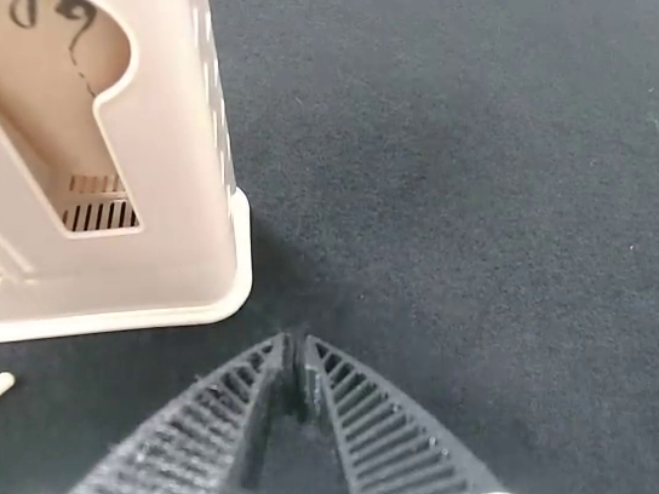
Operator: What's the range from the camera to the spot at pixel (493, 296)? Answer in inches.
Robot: Roughly 8.5 inches from the viewpoint.
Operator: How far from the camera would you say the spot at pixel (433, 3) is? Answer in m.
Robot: It's about 0.329 meters away.
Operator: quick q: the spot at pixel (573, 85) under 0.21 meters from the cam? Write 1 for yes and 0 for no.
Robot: 0
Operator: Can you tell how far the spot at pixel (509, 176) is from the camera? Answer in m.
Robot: It's roughly 0.252 meters from the lens.
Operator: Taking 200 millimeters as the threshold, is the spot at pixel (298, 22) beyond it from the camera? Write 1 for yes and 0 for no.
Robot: 1
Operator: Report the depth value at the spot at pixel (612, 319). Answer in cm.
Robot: Somewhere near 21.1 centimeters.
